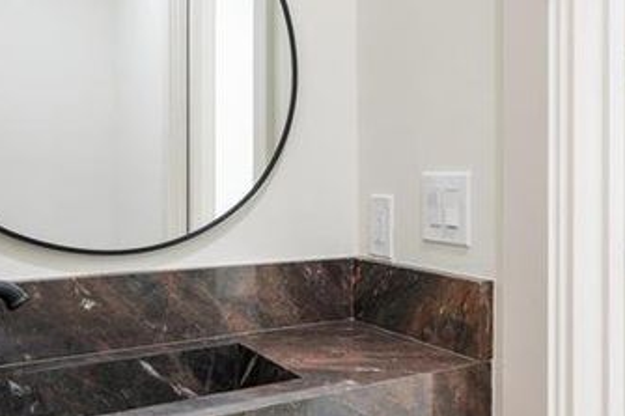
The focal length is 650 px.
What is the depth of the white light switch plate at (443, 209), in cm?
109.0
